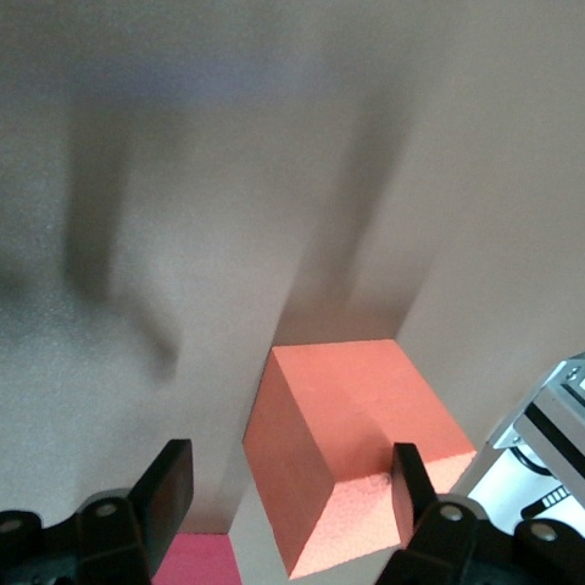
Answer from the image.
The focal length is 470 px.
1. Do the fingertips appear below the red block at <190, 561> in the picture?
No
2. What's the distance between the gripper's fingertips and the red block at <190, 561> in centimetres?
10.7 centimetres
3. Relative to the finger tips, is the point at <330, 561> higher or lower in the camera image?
Lower
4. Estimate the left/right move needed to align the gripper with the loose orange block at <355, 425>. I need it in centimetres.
Right 2.2 centimetres
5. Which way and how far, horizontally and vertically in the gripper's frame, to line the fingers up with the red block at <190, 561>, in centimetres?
Left 5.4 centimetres; down 7.2 centimetres
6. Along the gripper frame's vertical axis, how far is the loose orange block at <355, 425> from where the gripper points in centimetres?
Up 1.8 centimetres
